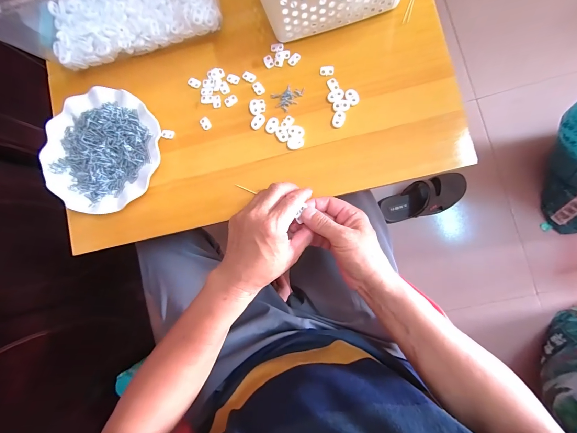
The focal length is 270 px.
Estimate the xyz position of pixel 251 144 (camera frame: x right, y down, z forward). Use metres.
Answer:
(-0.053, -0.104, 0.393)

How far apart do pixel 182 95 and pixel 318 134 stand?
0.214m

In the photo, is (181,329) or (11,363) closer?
(181,329)

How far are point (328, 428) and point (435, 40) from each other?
47.4 centimetres

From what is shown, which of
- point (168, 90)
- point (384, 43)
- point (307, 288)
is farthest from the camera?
point (307, 288)

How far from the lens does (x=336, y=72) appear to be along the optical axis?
0.380m

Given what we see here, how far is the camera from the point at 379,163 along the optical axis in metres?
0.372

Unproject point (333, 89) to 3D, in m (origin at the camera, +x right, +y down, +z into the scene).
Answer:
(0.063, -0.177, 0.376)

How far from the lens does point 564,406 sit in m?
0.599

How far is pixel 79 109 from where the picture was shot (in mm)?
412

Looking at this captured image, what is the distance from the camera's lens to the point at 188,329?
1.024 feet

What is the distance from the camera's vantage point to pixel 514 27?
0.983 m

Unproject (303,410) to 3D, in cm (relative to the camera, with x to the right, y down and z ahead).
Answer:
(1.5, 20.1, 28.0)

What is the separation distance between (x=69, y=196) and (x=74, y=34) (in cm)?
23.9

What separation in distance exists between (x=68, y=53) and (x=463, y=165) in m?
0.578

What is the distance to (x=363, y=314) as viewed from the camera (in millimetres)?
416

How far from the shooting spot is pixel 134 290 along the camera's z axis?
2.162 feet

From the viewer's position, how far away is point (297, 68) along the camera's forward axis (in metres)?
0.389

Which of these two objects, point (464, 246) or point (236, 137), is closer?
point (236, 137)

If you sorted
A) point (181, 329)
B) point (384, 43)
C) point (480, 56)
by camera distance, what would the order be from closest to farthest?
point (181, 329) < point (384, 43) < point (480, 56)

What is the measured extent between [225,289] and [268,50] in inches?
13.35

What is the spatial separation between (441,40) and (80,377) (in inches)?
33.99
